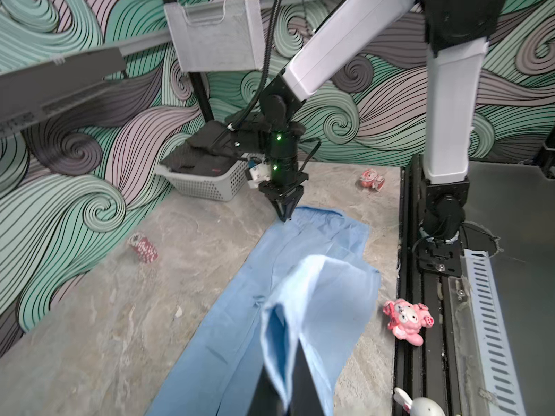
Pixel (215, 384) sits 35 cm from the camera.
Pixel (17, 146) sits 48 cm from the camera.
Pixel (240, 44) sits 64 cm from the camera.
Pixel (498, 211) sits 51 cm from the camera.
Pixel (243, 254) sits 55 cm from the camera.
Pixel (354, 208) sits 60 cm from the camera.
